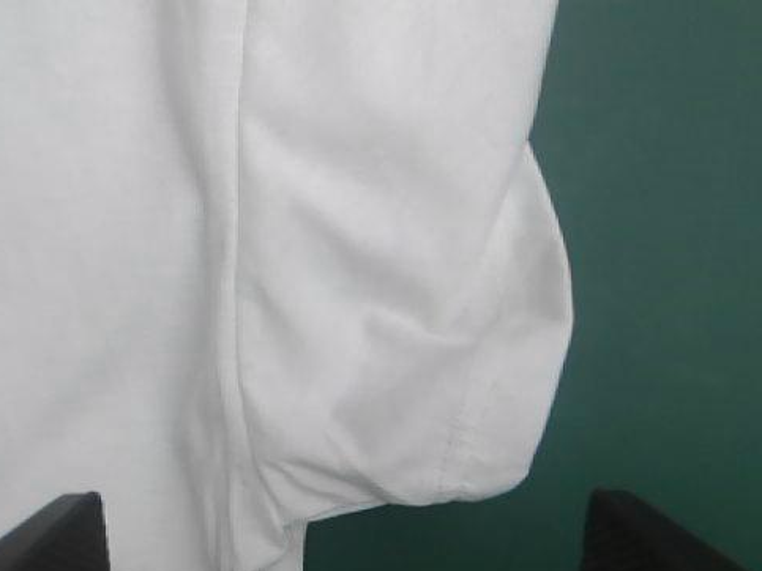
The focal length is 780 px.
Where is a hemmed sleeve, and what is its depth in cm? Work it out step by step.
Position in the image: (401, 291)
Edges: (233, 324), (570, 327)
Size in the image = √((570 - 233)² + (327 - 324)²) = 337 px
Real size ≈ 9.8 cm
Depth = focal length × real size / size in the image = 780 × 9.8 / 337 = 22.7 cm
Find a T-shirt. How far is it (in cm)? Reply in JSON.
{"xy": [215, 264], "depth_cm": 22.3}
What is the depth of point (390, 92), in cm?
21.6
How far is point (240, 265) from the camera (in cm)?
22.1
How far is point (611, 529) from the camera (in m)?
0.109
